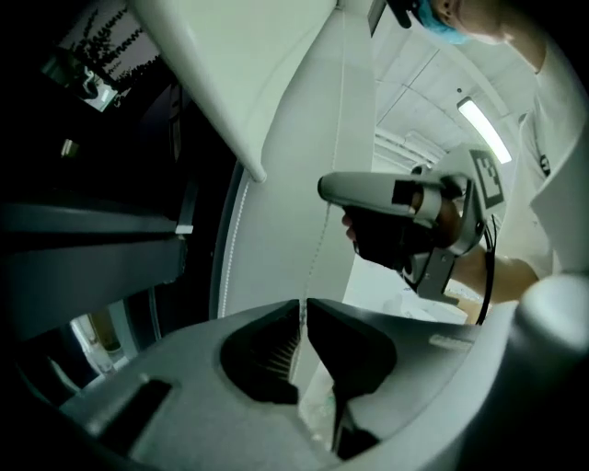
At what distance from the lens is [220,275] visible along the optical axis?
21.3 cm

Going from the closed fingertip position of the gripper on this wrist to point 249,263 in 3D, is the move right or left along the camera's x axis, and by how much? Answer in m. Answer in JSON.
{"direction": "left", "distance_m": 0.088}

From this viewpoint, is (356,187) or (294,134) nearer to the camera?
(356,187)

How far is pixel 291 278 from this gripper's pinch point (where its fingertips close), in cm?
12.4

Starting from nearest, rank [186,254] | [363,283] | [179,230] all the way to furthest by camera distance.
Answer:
1. [179,230]
2. [186,254]
3. [363,283]

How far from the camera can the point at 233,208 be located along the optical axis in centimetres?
21.4

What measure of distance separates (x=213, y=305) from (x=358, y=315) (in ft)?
0.765

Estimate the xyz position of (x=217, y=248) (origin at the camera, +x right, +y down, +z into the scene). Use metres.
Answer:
(-0.121, 0.022, 0.194)

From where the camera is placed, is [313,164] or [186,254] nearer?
[186,254]

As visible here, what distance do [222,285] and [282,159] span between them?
24.5 centimetres

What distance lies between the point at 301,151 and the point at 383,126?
7.087 feet

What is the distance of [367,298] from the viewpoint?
66.12 inches

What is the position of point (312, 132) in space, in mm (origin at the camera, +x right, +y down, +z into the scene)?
(29, -192, 225)

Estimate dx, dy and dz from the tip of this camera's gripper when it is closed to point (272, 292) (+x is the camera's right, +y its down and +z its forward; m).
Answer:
(-0.050, 0.048, 0.121)

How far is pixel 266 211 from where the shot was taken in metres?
0.226

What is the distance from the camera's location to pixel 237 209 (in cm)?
22.1

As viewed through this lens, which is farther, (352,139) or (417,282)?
(352,139)

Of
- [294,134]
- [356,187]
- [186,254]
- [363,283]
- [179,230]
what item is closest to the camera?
[356,187]

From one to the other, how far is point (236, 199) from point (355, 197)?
0.626 feet

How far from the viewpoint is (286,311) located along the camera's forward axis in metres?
0.088

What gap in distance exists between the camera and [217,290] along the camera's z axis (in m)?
0.209

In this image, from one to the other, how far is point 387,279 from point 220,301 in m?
2.098

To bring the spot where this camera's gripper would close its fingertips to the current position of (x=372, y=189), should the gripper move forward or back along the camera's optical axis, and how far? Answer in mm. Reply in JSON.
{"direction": "back", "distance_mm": 20}

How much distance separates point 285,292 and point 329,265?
0.294 feet

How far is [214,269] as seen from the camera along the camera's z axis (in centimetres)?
19.6

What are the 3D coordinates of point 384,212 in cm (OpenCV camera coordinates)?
(6.6, -1.6, 9.5)

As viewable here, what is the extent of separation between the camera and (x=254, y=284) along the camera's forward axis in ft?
0.751
